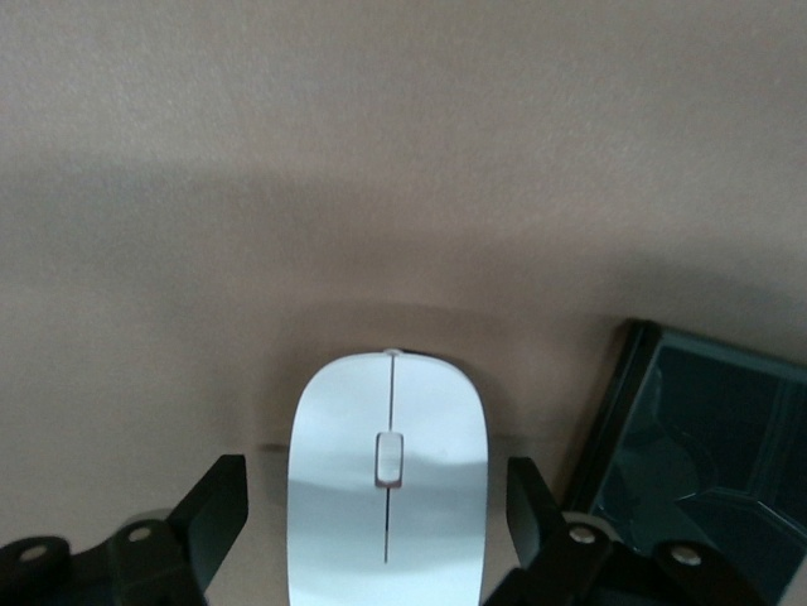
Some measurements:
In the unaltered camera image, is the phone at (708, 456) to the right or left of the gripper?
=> Right.
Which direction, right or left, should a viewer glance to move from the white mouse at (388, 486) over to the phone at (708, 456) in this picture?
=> Right.
